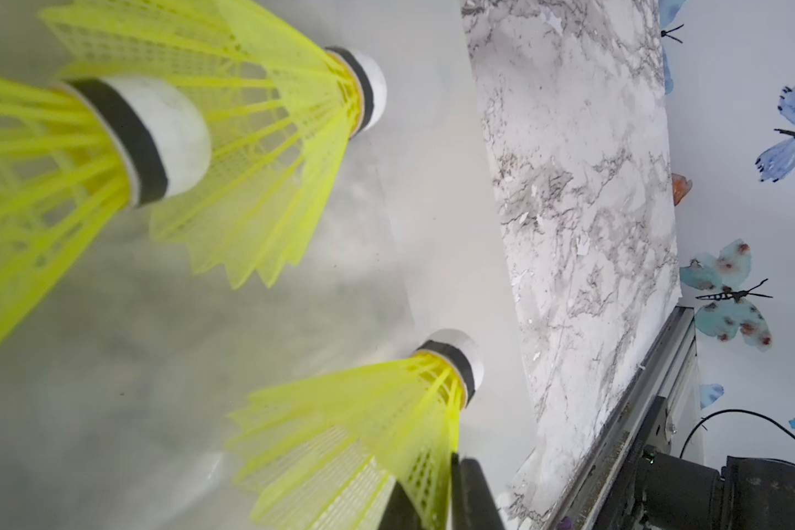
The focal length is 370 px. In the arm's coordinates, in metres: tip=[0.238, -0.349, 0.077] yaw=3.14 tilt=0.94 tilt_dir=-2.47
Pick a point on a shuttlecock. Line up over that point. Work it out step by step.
Shuttlecock: at (95, 136)
Spot straight below the gripper: (320, 418)
Gap right in the image ≈ -0.066 m
Gap up in the image ≈ 0.069 m
Image right, in the arm's axes = (cos(yaw), sin(yaw)) = (cos(3.14), sin(3.14)) = (-1.000, 0.002)
Image up, in the arm's axes = (-sin(yaw), cos(yaw)) = (-0.002, -1.000)
Move = gap right · image right + gap up · image up = -0.066 · (-1.000, 0.002) + 0.069 · (-0.002, -1.000) = (0.066, -0.069) m
Goal = tip + move = (0.238, -0.349) + (0.066, -0.069) = (0.304, -0.418) m
Distance to move = √(0.066² + (-0.069)²) = 0.095 m
Lined up to begin with (within 0.02 m)? 0.095 ≥ 0.02, so no
